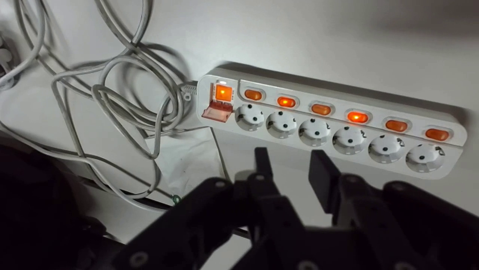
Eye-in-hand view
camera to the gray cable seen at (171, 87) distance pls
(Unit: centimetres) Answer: Maybe 38.7 cm.
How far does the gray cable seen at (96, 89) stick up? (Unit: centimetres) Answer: It's 9.5 cm tall.
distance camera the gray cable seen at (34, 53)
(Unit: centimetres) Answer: Looks like 42.8 cm.
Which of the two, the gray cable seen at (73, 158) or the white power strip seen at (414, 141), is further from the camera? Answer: The gray cable is farther.
